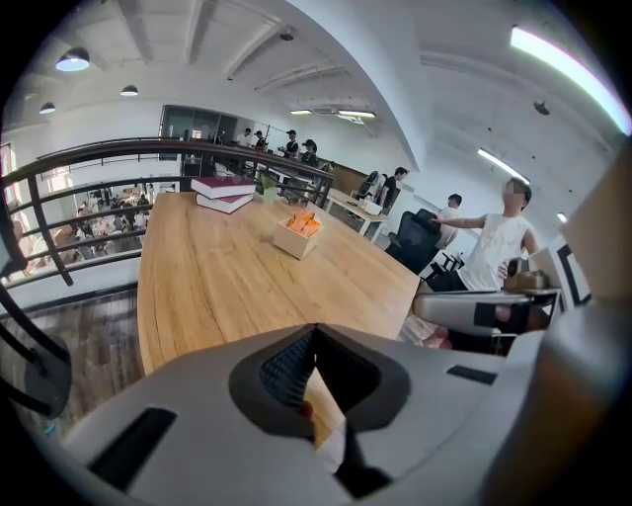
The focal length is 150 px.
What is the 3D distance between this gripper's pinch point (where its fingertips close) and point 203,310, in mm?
256

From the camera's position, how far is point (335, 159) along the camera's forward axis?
5.091 metres

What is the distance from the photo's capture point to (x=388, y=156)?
3.976 meters

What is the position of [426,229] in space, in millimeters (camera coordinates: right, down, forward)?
(1114, -223, 1291)

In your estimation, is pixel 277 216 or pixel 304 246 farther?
pixel 277 216

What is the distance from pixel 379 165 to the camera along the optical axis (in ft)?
13.892

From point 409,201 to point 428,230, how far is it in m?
3.470

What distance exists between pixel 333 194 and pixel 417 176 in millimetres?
3438

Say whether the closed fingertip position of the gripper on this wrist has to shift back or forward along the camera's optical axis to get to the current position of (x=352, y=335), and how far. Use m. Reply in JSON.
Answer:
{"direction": "back", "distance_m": 0.027}

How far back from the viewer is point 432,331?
4.840 feet

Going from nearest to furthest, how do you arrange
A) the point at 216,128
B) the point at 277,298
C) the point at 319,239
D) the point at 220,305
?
the point at 220,305 → the point at 277,298 → the point at 319,239 → the point at 216,128

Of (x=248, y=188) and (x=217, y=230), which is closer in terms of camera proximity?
(x=217, y=230)

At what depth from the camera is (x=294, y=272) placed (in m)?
0.421

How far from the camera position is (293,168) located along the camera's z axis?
1.218 m

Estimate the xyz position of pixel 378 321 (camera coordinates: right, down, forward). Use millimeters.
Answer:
(174, 192, 369)

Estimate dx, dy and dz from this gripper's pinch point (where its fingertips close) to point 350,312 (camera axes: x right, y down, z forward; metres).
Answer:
(0.082, 0.105, 0.255)

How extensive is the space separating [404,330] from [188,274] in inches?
73.08

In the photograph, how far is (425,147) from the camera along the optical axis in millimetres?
2843

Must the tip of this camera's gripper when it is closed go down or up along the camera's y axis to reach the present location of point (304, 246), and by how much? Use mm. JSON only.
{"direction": "up", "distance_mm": 70}

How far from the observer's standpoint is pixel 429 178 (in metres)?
3.416

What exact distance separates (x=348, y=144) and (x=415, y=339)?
19.085 feet

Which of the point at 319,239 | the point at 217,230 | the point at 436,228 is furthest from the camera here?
the point at 436,228

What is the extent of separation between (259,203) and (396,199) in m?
4.691

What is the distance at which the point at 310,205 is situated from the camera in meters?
1.085

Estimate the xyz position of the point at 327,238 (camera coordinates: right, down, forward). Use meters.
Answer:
(0.056, -0.062, 0.692)

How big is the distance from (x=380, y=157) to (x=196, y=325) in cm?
557.1

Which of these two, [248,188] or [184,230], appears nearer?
[184,230]
